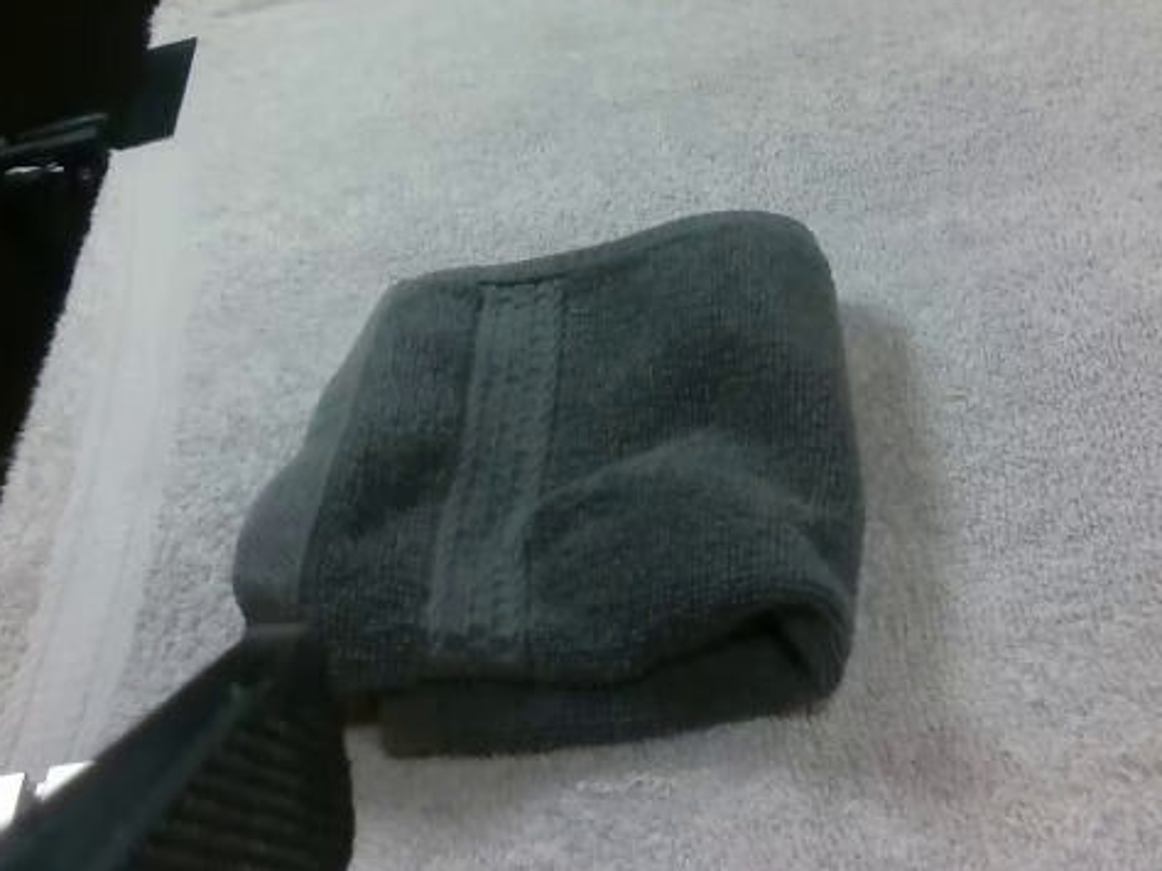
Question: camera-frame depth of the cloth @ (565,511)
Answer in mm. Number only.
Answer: 357

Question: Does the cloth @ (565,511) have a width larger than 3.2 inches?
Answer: yes

